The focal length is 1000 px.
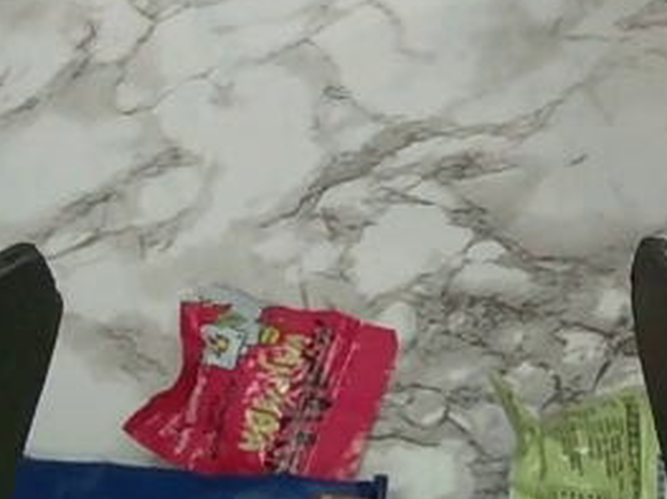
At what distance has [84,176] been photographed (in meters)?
0.524

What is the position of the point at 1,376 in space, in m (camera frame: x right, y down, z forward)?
(-0.043, 0.016, 0.133)

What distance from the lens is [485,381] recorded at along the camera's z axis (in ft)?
1.433

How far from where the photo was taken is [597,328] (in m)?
0.433

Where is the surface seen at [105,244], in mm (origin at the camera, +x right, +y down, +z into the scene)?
(-113, -3, 506)

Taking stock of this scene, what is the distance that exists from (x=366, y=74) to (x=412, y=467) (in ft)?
0.652

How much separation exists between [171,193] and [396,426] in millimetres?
166

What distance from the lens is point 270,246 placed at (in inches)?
19.06

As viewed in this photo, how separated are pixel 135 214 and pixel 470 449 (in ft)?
0.671

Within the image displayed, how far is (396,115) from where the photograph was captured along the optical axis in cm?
49.6

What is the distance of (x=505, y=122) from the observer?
480mm

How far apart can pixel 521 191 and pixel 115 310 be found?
20.2 centimetres

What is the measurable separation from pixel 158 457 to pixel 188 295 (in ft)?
0.248

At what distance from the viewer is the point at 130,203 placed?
1.678 ft

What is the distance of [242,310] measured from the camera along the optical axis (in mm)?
465

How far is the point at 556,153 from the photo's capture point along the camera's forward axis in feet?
1.536

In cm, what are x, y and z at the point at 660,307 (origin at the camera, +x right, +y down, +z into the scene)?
(4.5, 0.8, 13.6)
